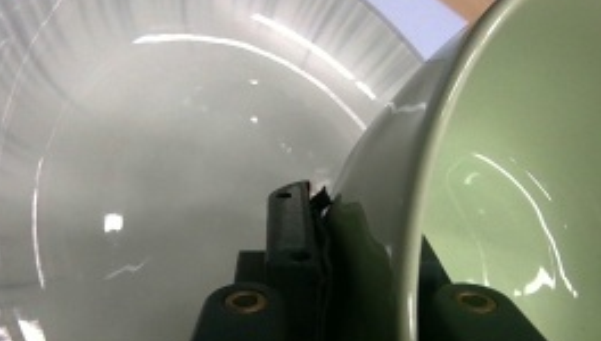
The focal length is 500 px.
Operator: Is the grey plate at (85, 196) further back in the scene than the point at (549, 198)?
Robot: No
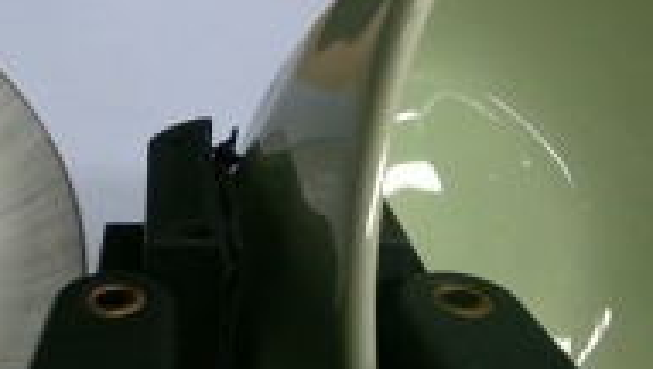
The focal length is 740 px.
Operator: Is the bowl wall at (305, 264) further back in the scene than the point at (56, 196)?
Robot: No
